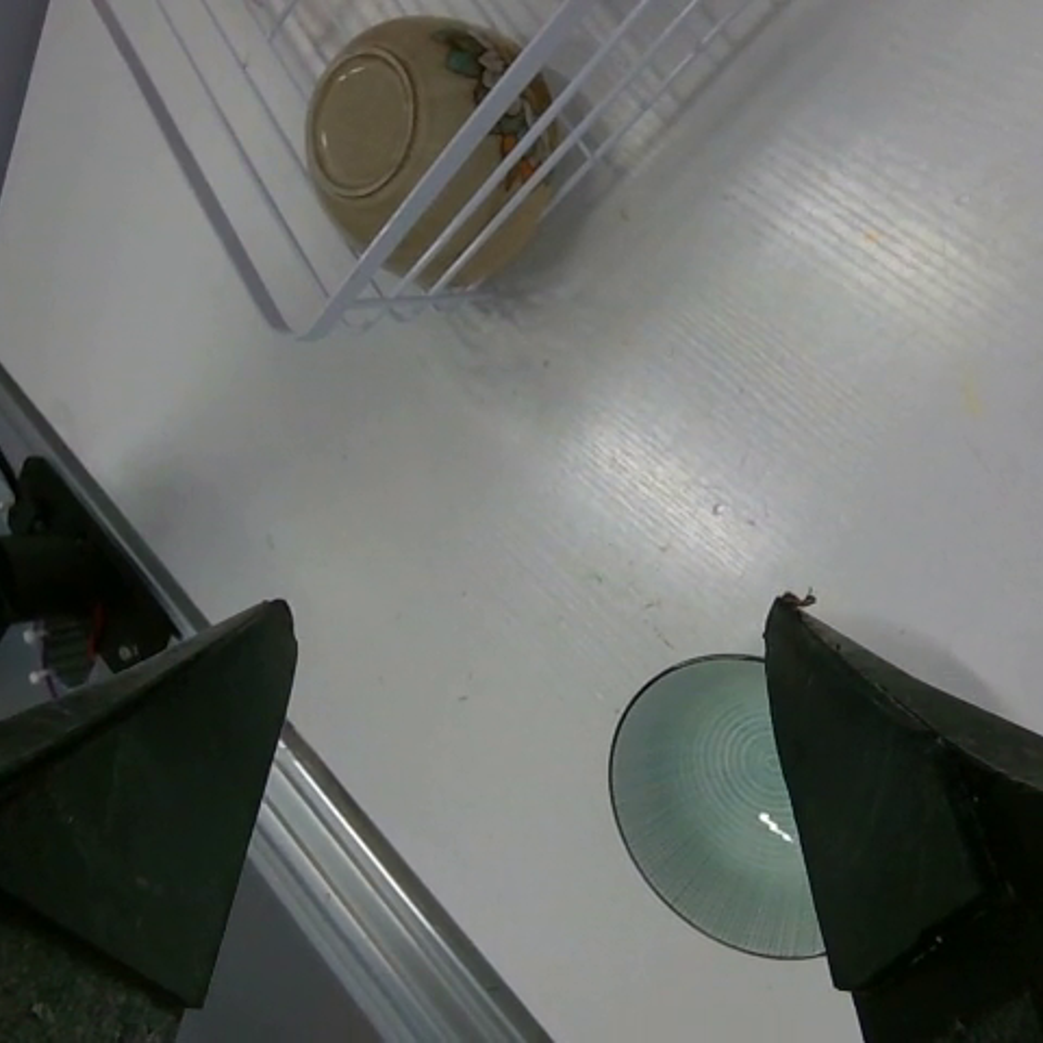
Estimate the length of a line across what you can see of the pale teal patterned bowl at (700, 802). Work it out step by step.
Physical size ≈ 10.5 cm
Opposite edges: (674, 669), (732, 945)
Apparent size = √((732 − 674)² + (945 − 669)²) = 282 px
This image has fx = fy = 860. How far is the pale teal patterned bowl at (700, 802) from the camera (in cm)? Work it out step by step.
Distance from the camera = focal length × physical size / apparent size = 860 × 10.5 / 282 = 32.0 cm
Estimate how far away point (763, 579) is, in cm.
35.8
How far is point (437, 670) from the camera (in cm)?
46.0
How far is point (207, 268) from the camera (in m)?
0.53
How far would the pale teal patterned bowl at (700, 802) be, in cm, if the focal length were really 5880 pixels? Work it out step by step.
Distance from the camera = focal length × physical size / apparent size = 5880 × 10.5 / 282 = 218.9 cm
